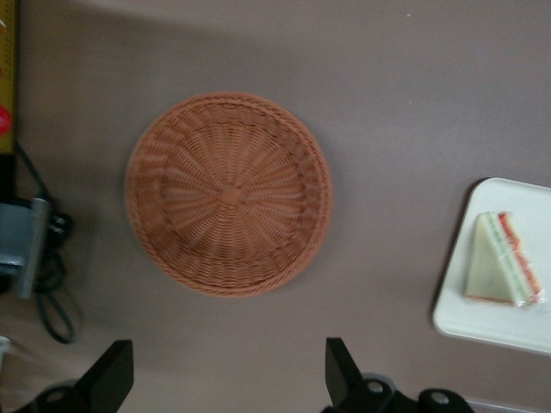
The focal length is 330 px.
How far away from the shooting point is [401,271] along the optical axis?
54.2 cm

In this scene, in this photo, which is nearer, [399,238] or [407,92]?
[407,92]

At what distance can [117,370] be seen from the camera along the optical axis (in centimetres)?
12.1

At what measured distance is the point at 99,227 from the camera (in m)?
0.533

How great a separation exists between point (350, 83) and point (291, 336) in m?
0.416

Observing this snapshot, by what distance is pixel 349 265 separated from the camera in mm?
541

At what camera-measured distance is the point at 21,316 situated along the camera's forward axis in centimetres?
56.0

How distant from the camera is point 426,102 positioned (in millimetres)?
496

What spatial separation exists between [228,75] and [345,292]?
15.20 inches

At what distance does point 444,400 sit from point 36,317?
26.03 inches

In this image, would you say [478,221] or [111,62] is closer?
[111,62]

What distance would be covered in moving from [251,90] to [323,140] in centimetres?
13.0

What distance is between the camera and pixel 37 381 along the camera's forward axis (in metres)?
0.583

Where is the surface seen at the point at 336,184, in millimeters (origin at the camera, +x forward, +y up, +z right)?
(519, 41, 90)

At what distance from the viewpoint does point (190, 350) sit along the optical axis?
1.867ft

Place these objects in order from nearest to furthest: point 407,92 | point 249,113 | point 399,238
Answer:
point 249,113
point 407,92
point 399,238

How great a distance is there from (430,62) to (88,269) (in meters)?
0.623

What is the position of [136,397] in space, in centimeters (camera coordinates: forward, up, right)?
(58.5, -33.1, -25.0)

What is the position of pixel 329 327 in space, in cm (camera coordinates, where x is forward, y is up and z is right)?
(56.0, -19.6, 8.6)

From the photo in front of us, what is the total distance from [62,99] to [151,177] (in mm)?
185

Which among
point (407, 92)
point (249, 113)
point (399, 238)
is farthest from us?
point (399, 238)

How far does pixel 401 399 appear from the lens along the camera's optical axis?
0.321 feet

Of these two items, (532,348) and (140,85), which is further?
(532,348)
